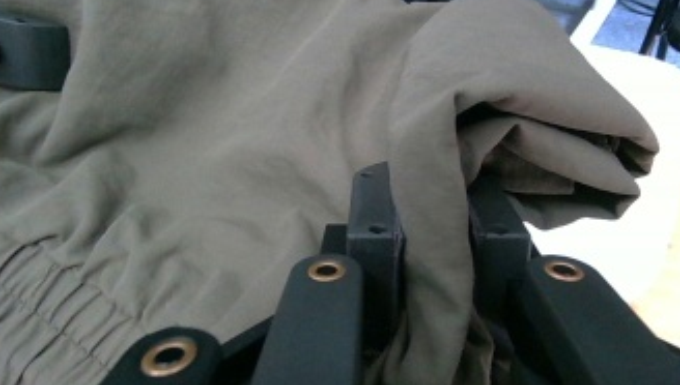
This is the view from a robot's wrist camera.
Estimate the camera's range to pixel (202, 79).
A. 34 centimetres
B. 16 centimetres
B
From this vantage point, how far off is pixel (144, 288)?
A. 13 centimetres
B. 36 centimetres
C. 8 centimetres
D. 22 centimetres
A
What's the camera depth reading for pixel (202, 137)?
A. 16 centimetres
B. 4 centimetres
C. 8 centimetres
A
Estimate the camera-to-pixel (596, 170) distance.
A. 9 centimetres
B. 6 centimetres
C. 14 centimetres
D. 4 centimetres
A
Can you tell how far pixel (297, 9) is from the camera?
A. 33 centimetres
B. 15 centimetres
B
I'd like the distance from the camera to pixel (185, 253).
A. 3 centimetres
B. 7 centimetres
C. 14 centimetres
C
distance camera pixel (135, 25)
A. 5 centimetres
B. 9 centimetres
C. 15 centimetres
C
